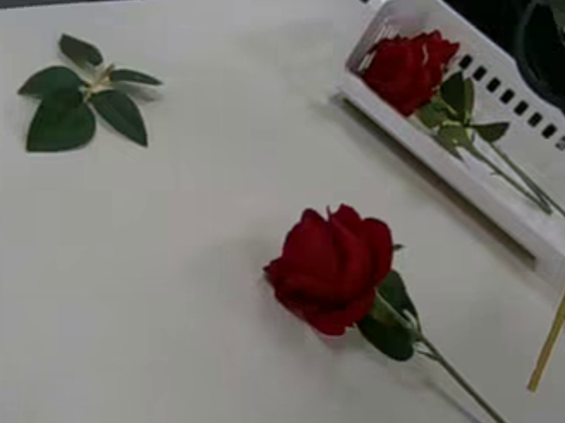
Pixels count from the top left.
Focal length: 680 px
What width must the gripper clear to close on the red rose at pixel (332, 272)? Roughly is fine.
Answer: 0.07 m
